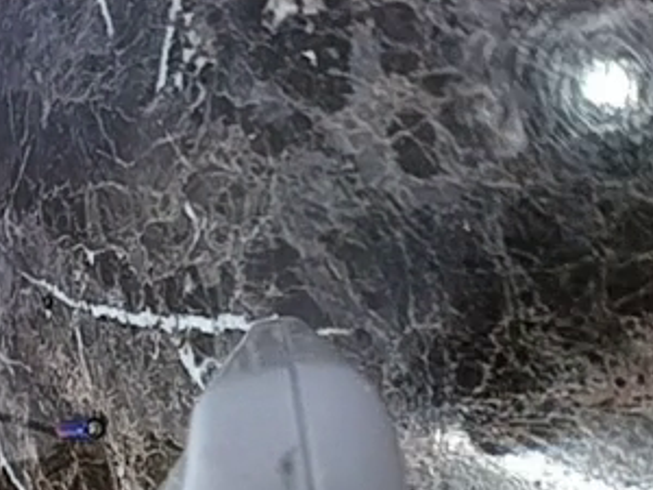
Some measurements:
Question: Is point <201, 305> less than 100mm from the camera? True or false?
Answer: false

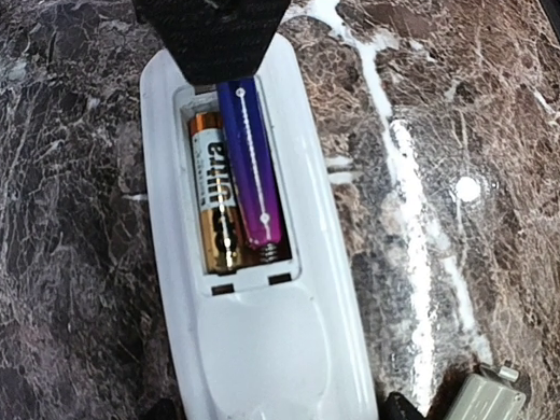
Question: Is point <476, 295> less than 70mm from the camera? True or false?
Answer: false

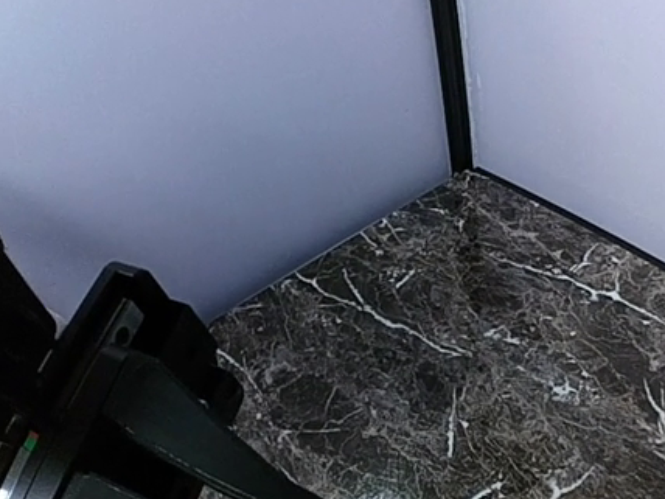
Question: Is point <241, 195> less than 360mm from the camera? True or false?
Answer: false

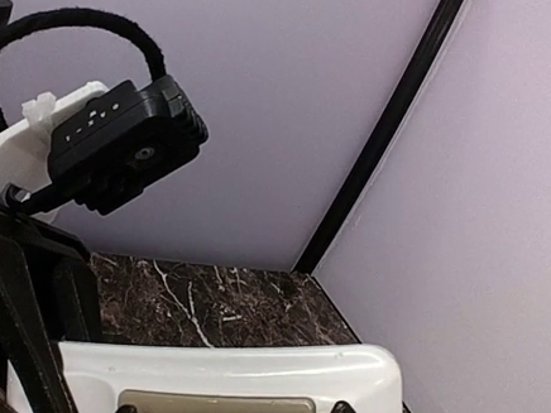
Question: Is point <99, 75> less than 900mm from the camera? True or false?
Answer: true

